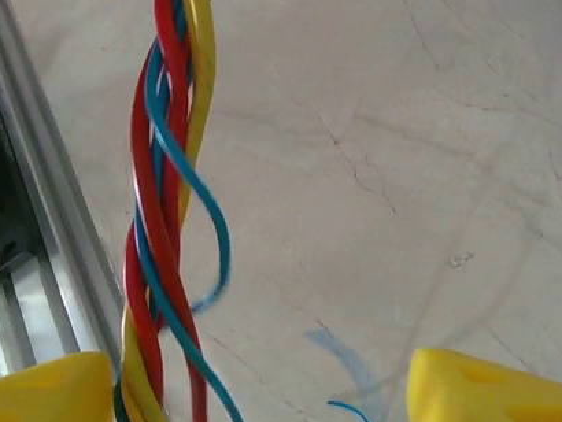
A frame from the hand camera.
Operator check: the aluminium rail at (x=63, y=245) left or right of TCP?
Answer:
left
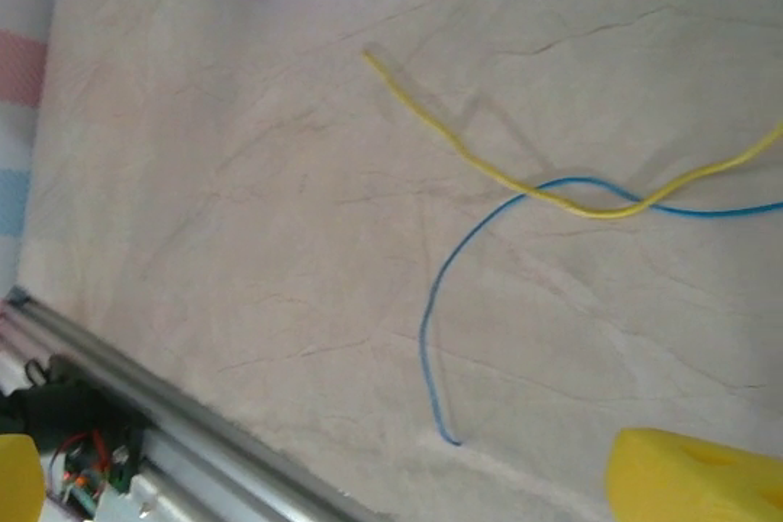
Operator check: the metal rail at (x=234, y=435) left or right of TCP?
Answer:
left
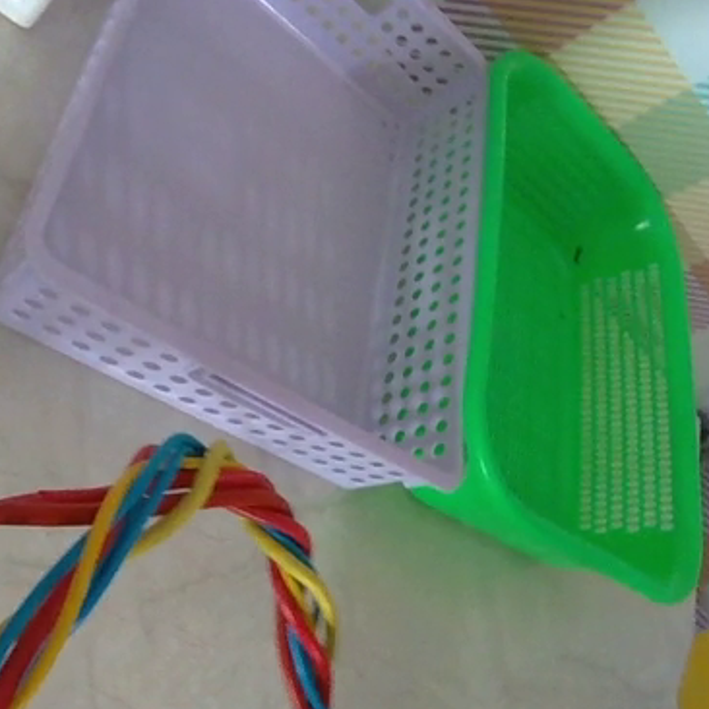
Operator check: the purple basket at (x=260, y=210) left or right of TCP?
Answer:
left
